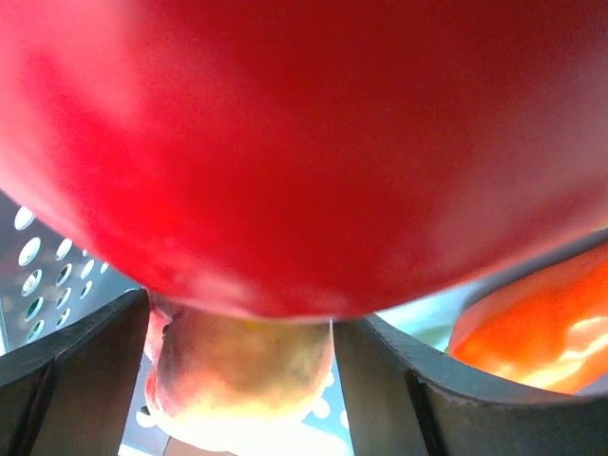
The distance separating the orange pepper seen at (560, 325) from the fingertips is one hundred seven millimetres.
